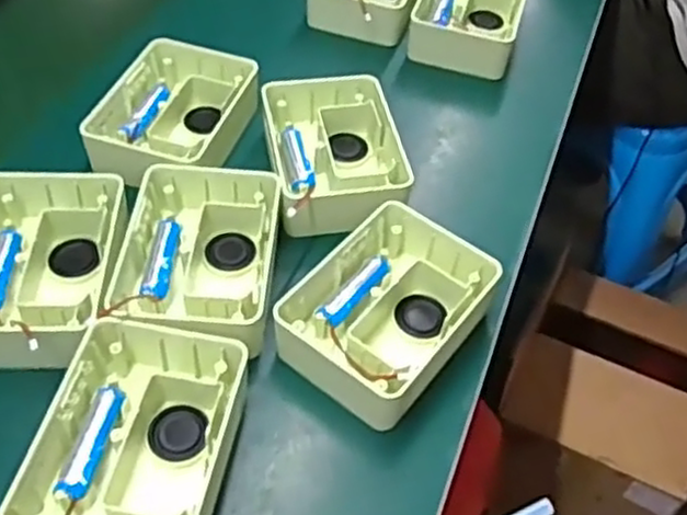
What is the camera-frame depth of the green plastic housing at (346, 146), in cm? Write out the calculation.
Opposite edges: (337, 76), (337, 233)
Actual size across the line of sight ≈ 13.3 cm
Size in the image = 233 - 76 = 157 px
Focal length ≈ 770 px
Distance = focal length · actual size / size in the image = 770 · 13.3 / 157 = 65.2 cm
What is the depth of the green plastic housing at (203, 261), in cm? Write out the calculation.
Opposite edges: (231, 169), (181, 329)
Actual size across the line of sight ≈ 12.4 cm
Size in the image = √((231 - 181)² + (329 - 169)²) = 168 px
Distance = focal length · actual size / size in the image = 770 · 12.4 / 168 = 56.8 cm
